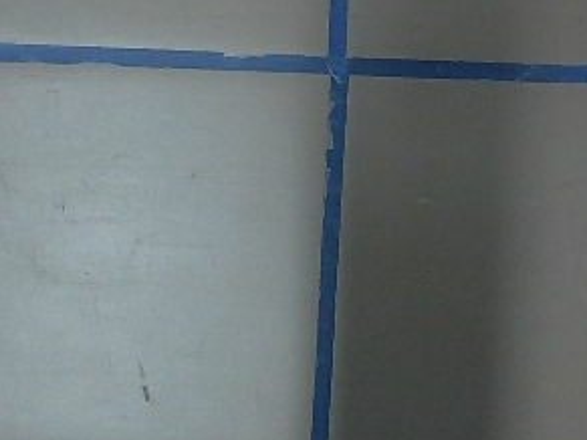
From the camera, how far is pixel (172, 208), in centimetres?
About 52.7 centimetres.
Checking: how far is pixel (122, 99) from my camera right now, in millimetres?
About 513 millimetres.
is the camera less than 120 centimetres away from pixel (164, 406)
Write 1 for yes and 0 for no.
1
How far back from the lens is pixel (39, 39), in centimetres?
About 50.4 centimetres.
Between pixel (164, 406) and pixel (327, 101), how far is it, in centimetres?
About 20.1 centimetres.
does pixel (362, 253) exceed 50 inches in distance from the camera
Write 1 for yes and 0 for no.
0
